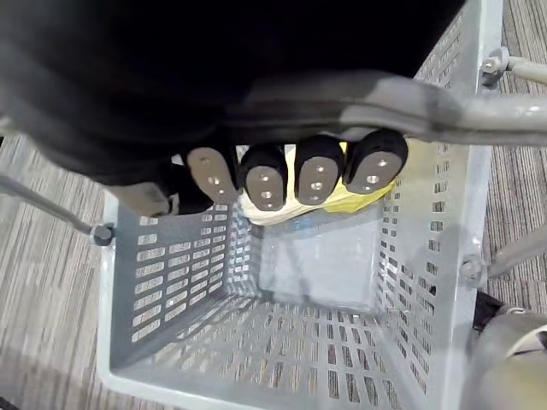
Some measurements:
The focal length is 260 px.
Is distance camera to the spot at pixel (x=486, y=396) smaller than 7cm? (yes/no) no
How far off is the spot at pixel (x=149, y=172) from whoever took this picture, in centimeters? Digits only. 7.7
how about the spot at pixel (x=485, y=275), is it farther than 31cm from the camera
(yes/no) no
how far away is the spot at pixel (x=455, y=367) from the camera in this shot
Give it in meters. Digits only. 0.134
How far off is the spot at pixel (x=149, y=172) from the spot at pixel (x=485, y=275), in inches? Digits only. 6.2
